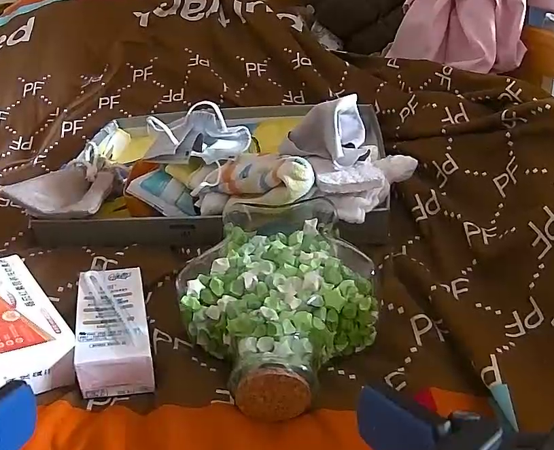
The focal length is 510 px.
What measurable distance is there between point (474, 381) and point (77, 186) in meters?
0.42

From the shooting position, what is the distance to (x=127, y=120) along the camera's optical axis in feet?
2.19

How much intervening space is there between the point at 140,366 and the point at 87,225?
192 millimetres

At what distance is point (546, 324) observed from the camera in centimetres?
29.5

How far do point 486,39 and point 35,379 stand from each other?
59.5 cm

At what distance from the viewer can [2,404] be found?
0.10 metres

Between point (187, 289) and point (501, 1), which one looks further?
point (501, 1)

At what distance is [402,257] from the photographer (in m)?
0.41

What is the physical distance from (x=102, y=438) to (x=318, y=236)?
210 mm

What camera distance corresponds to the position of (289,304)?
32.7 cm

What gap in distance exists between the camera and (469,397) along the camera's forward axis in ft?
0.92

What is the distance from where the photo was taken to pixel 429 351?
1.065 ft

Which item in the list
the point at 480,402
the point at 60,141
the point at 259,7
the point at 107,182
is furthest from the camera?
the point at 259,7

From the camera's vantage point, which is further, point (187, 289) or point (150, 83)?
point (150, 83)

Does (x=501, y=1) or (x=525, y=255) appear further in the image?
(x=501, y=1)

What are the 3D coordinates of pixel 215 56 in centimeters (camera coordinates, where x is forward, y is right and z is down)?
(76.2, -9.0, -26.7)

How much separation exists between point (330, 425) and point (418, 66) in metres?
0.48

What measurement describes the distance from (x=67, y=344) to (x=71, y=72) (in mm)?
558

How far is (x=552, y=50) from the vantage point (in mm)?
525

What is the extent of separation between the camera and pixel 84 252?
45.4 centimetres

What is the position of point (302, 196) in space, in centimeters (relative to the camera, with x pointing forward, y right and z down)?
(38.4, 1.9, -2.2)

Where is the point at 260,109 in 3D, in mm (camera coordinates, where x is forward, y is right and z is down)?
(646, -20, -150)

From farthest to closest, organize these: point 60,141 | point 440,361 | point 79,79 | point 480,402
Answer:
point 79,79 > point 60,141 > point 440,361 > point 480,402
